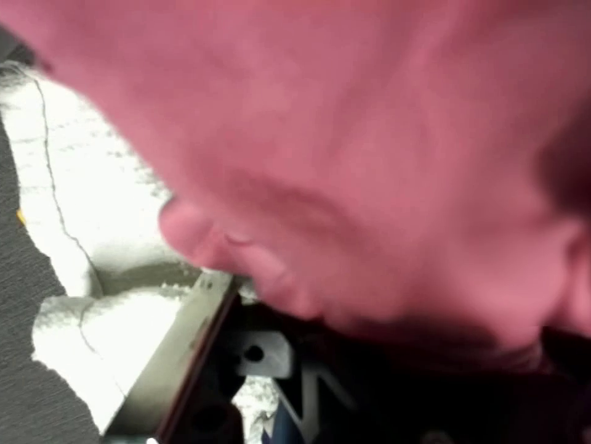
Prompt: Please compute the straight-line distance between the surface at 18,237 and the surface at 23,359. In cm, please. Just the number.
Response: 36.8

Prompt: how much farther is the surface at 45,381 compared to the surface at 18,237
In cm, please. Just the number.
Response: 17.4

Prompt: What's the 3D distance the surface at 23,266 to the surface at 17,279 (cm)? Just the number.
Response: 4.2

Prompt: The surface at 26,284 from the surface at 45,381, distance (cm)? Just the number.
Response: 30.1

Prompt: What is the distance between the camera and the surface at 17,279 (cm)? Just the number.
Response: 112.6

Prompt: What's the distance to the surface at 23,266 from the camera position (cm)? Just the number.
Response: 111.0

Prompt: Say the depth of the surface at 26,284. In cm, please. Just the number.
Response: 112.9

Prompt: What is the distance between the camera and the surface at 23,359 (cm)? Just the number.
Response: 123.4

